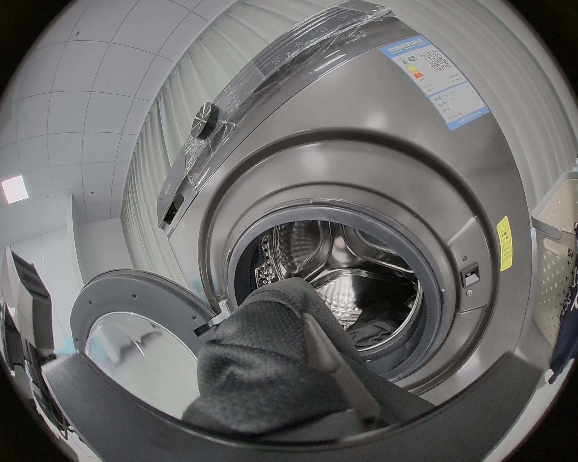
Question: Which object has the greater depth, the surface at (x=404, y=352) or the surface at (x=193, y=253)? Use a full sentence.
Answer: Of the surface at (x=404, y=352) and the surface at (x=193, y=253), the one with the larger depth is the surface at (x=193, y=253).

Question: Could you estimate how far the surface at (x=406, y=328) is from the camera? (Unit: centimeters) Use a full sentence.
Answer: The camera sees the surface at (x=406, y=328) at a depth of 18.9 cm.

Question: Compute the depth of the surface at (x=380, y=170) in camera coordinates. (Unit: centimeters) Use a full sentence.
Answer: Along the camera's viewing axis, the surface at (x=380, y=170) is 12.6 cm out.

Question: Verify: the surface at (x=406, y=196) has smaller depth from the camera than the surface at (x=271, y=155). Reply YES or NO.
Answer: YES

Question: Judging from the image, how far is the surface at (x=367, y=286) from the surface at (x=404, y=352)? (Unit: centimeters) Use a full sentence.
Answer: Taking depth into account, the surface at (x=367, y=286) and the surface at (x=404, y=352) are 28.4 cm apart.

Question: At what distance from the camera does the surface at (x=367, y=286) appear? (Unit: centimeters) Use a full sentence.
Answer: Along the camera's viewing axis, the surface at (x=367, y=286) is 43.2 cm out.

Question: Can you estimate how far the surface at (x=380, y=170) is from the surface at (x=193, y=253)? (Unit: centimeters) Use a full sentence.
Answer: As the crow flies, the surface at (x=193, y=253) to the surface at (x=380, y=170) is 33.2 cm.

